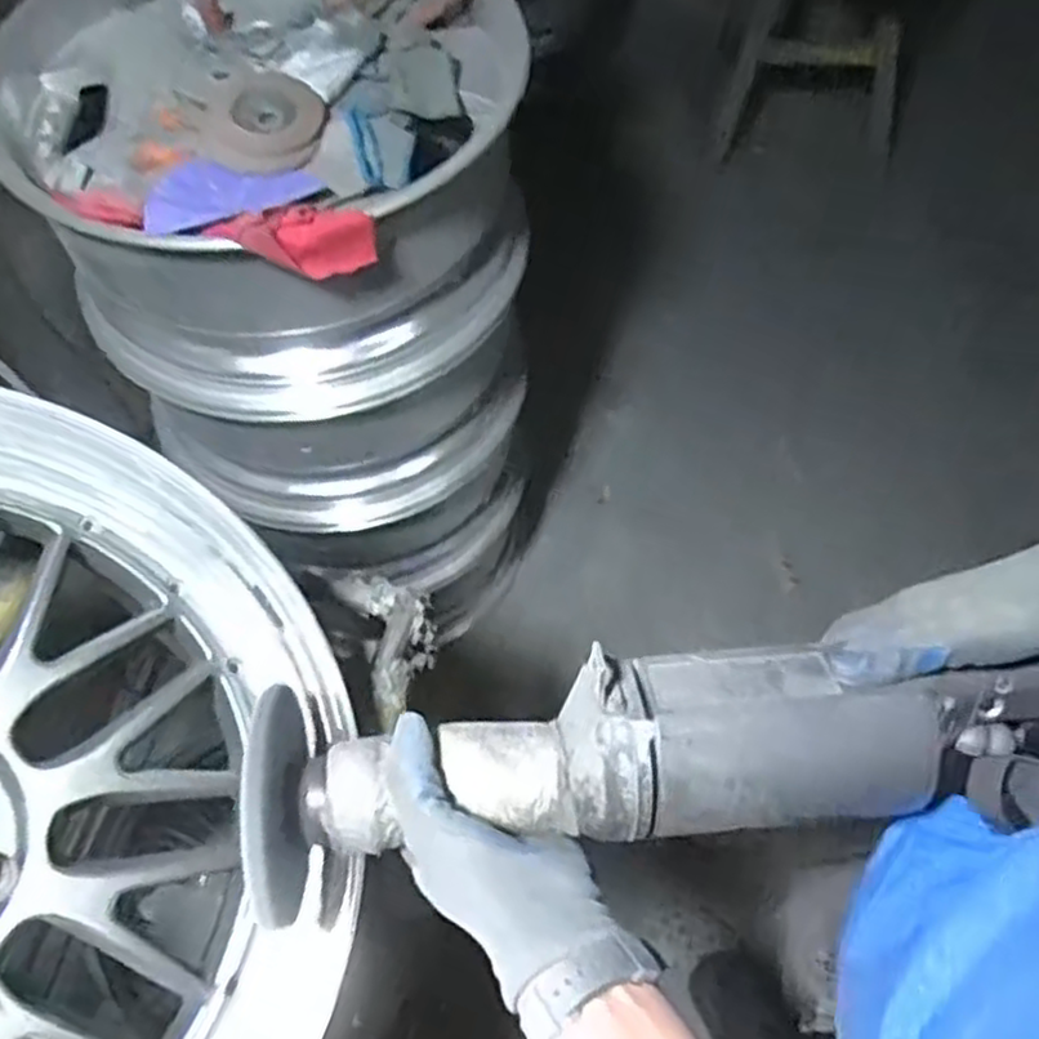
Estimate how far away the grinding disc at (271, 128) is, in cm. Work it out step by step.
Endpoints: (200, 124), (325, 124)
True size ≈ 11.0 cm
Size in pixels = 325 - 200 = 125 px
Focal length ≈ 870 px
Depth = focal length * true size / size in pixels = 870 * 11.0 / 125 = 76.6 cm
